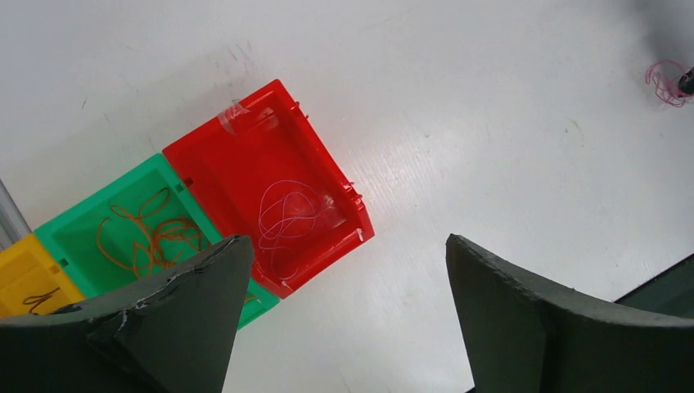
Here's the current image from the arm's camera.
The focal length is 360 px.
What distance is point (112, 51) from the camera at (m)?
0.36

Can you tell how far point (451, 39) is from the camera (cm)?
42

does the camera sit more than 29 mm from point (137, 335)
yes

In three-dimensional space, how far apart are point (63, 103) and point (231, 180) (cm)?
18

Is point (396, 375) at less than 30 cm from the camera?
no

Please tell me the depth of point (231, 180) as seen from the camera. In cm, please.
38

